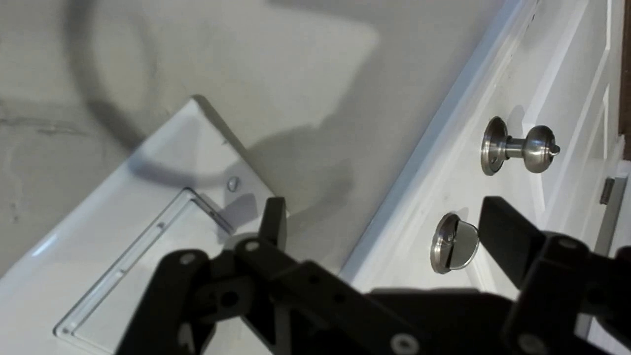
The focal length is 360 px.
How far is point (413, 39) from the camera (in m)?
0.263
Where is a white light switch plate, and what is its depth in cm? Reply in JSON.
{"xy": [162, 217], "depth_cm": 14.2}
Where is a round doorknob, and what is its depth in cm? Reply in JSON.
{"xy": [540, 147], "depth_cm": 37.9}
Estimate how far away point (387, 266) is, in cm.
26.4
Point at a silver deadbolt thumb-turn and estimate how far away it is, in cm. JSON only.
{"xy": [463, 245], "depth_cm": 35.6}
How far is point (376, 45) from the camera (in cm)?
23.3
